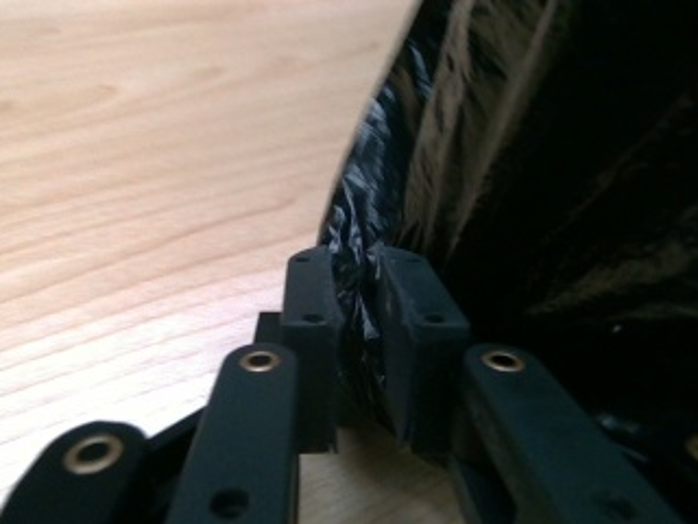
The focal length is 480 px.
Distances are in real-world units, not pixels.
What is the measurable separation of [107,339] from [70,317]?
0.046 feet

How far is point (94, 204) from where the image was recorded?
0.157 metres

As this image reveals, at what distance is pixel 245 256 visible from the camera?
0.496 ft

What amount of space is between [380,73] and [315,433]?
0.636ft

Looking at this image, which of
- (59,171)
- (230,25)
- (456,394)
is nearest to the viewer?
(456,394)

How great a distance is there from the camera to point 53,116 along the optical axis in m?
0.181

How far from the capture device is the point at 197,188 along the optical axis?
0.549 ft

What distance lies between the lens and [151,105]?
193 mm

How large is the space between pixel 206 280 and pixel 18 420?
6.1 cm

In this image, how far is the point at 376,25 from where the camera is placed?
26.1cm

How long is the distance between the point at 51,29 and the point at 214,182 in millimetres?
141

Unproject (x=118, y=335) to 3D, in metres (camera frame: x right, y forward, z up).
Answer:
(-0.065, 0.129, -0.021)

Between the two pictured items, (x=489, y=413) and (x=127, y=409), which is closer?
(x=489, y=413)

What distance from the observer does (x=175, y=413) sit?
0.386 feet

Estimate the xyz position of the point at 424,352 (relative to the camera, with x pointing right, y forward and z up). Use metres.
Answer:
(0.012, 0.077, -0.014)

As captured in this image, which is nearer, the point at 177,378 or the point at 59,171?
the point at 177,378

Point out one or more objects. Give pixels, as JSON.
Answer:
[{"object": "bag", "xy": [552, 164]}]

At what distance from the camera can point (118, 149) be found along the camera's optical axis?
0.175 m
